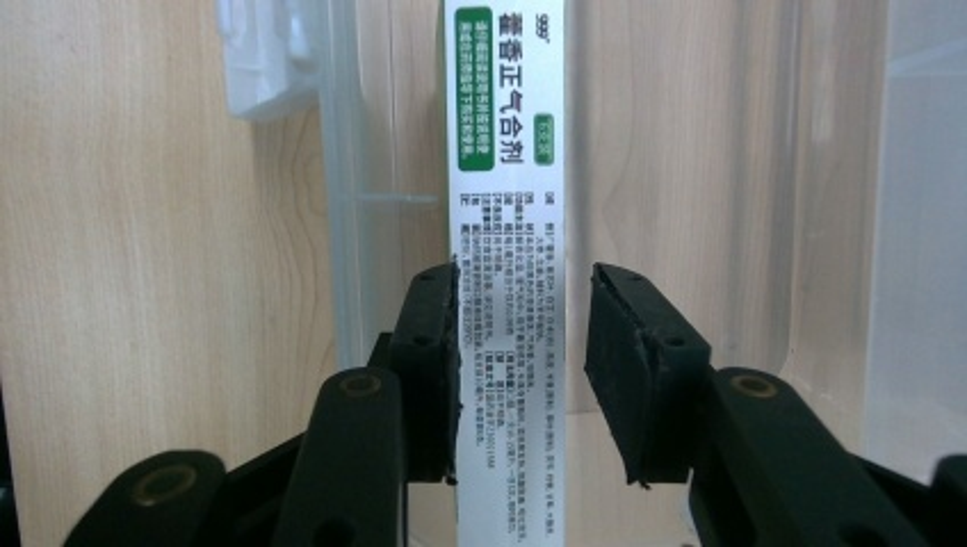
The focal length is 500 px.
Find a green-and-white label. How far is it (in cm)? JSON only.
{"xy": [505, 33], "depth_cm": 11.1}
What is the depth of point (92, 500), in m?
0.208
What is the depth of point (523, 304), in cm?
9.6
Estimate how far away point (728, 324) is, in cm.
22.1
